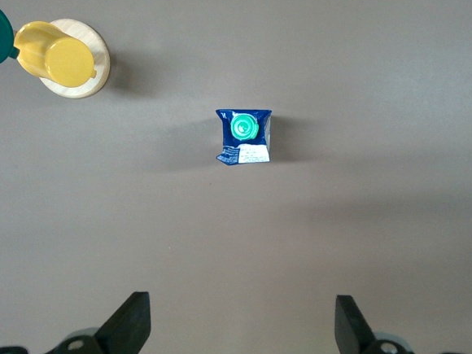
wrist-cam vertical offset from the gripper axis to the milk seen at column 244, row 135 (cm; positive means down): -11.3
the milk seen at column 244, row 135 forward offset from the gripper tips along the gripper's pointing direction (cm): 23.4
